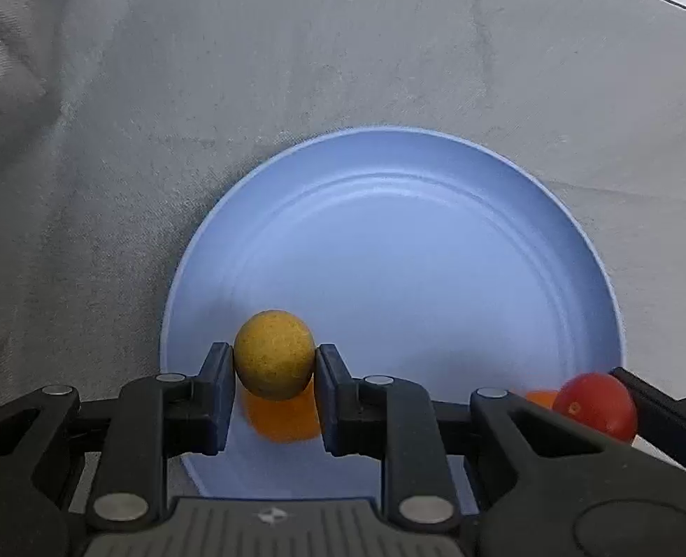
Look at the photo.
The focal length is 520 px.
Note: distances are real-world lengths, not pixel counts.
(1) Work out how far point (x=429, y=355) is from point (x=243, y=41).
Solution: Somewhere around 192 millimetres.
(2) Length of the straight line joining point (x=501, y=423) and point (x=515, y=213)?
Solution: roughly 163 millimetres
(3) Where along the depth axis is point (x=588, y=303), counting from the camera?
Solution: Around 222 millimetres.
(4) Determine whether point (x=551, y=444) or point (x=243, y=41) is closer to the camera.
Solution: Point (x=551, y=444) is closest.
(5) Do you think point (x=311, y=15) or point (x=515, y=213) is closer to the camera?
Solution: Point (x=515, y=213) is nearer.
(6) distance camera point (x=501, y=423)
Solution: Around 87 millimetres.
